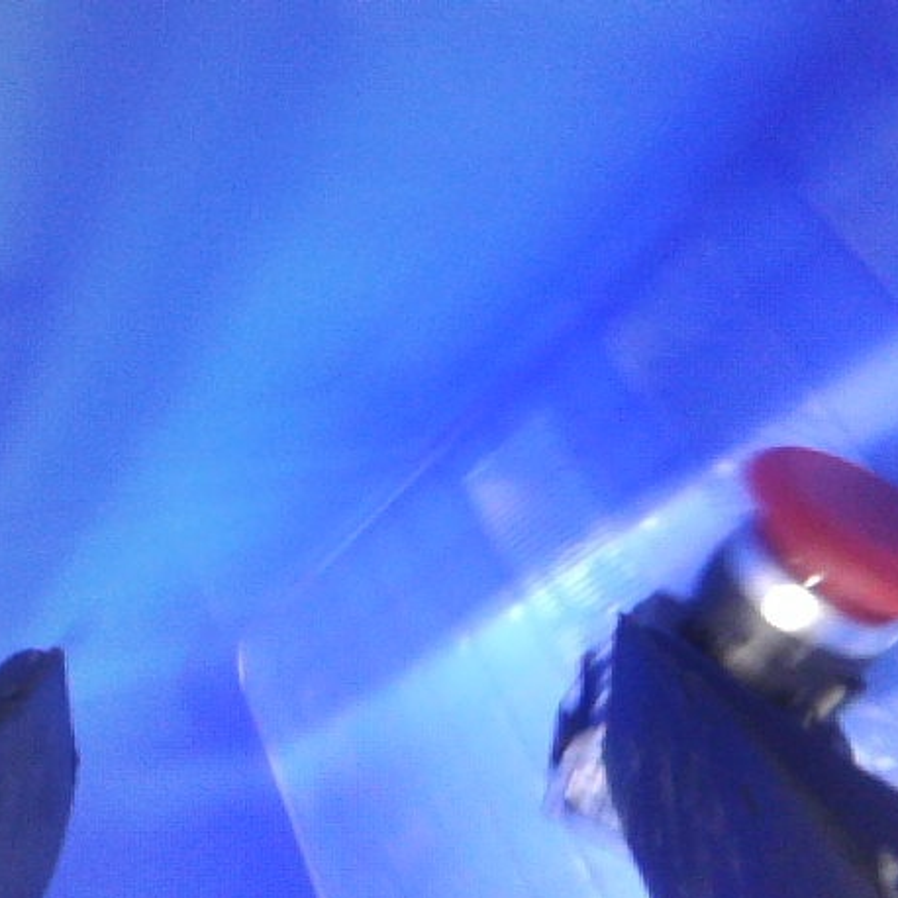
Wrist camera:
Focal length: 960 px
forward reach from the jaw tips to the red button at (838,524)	42 mm
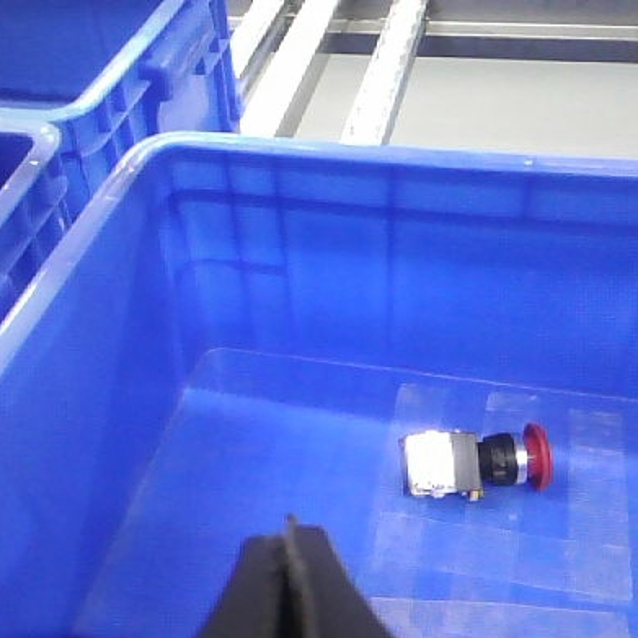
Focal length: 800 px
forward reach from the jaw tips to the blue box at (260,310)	403 mm
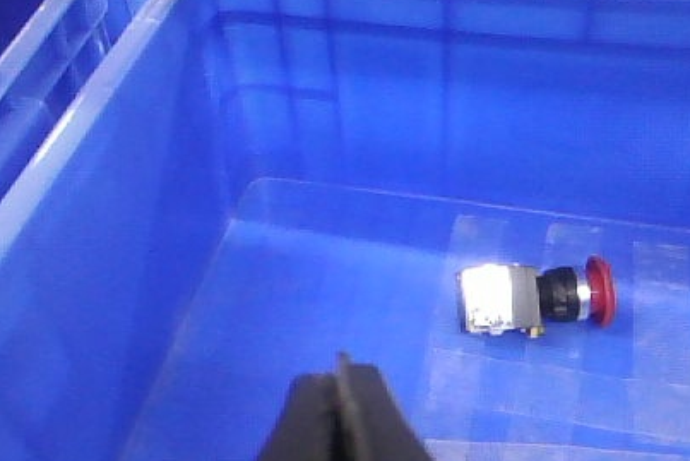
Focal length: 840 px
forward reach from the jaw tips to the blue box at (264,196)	413 mm
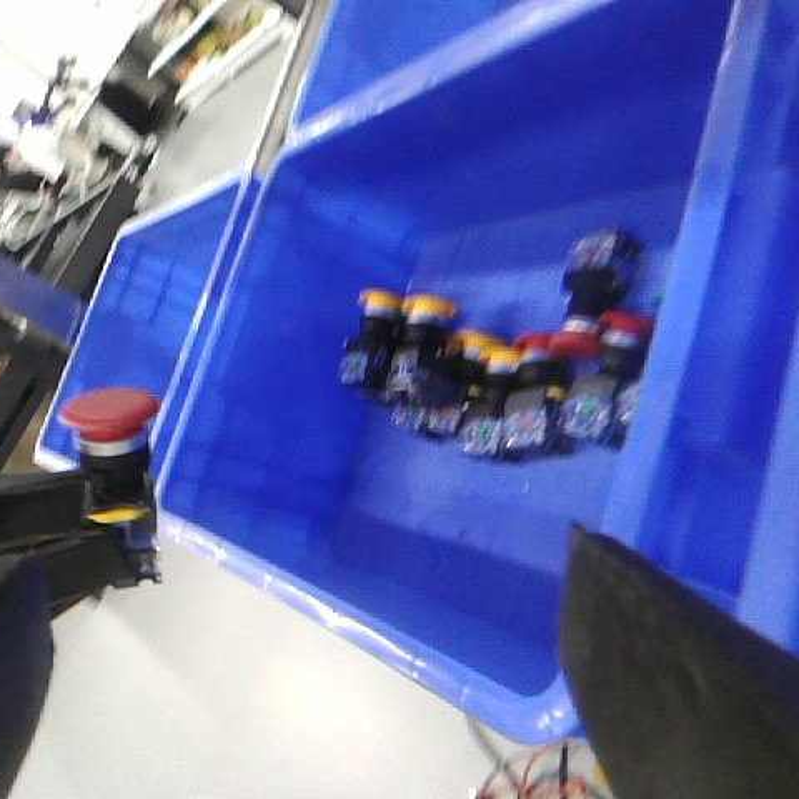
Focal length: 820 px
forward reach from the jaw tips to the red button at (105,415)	194 mm
